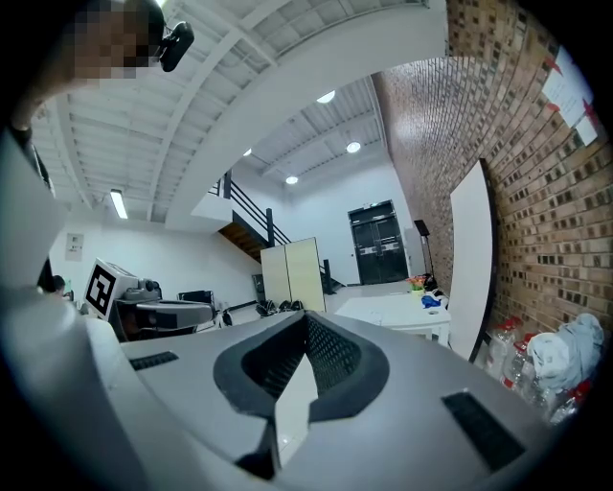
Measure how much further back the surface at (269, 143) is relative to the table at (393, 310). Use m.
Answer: Around 4.08 m, I think.
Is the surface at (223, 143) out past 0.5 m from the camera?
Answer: Yep.
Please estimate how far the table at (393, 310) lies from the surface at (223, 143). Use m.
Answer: Straight line: 2.22 m.
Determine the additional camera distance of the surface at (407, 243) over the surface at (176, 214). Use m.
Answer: Roughly 1.75 m.
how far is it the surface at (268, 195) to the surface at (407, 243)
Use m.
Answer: Straight line: 6.11 m.
